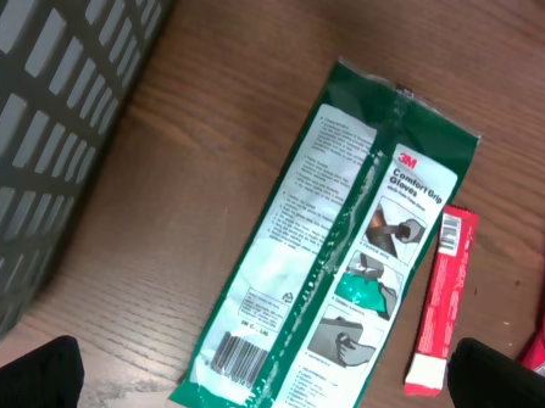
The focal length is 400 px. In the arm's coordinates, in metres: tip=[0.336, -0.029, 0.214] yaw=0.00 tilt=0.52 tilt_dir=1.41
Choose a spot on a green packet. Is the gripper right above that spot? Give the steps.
Green packet: pixel (290, 342)
Going straight down, the gripper lands at: (235, 279)
Offset right in the picture ≈ 0.044 m
Offset up in the picture ≈ -0.048 m
Picture right, in the arm's axes = (cos(yaw), sin(yaw)) = (cos(0.00), sin(0.00)) = (1.000, 0.000)
Picture up, in the arm's axes = (-sin(yaw), cos(yaw)) = (0.000, 1.000)
Move = offset right * picture right + offset up * picture up = 0.044 * (1.000, 0.000) + (-0.048) * (0.000, 1.000) = (0.044, -0.048) m
New position = tip + move = (0.336, -0.029) + (0.044, -0.048) = (0.380, -0.077) m
Length of the move = sqrt(0.044^2 + (-0.048)^2) = 0.065 m
Lined up (within 0.02 m)? 0.065 >= 0.02, so no
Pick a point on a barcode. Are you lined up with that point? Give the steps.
Barcode: pixel (239, 358)
Going straight down, the gripper lands at: (235, 279)
Offset right in the picture ≈ 0.005 m
Offset up in the picture ≈ -0.060 m
Picture right, in the arm's axes = (cos(yaw), sin(yaw)) = (cos(0.00), sin(0.00)) = (1.000, 0.000)
Picture up, in the arm's axes = (-sin(yaw), cos(yaw)) = (0.000, 1.000)
Move = offset right * picture right + offset up * picture up = 0.005 * (1.000, 0.000) + (-0.060) * (0.000, 1.000) = (0.005, -0.060) m
New position = tip + move = (0.336, -0.029) + (0.005, -0.060) = (0.341, -0.089) m
Length of the move = sqrt(0.005^2 + (-0.060)^2) = 0.060 m
Lined up (within 0.02 m)? 0.060 >= 0.02, so no
